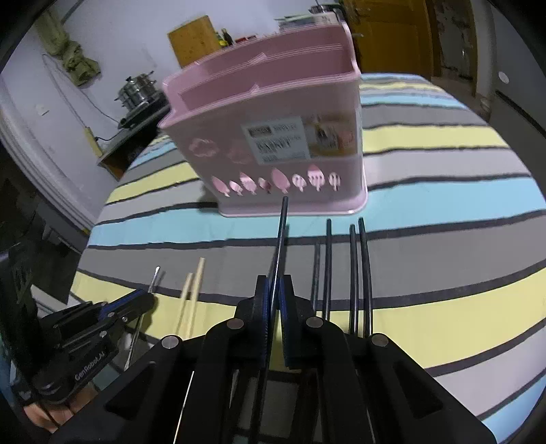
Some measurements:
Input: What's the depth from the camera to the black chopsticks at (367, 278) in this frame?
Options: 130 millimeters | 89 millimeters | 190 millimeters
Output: 130 millimeters
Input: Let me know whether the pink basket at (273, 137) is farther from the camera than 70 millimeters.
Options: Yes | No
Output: Yes
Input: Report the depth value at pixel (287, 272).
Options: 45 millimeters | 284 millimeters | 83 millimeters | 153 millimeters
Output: 153 millimeters
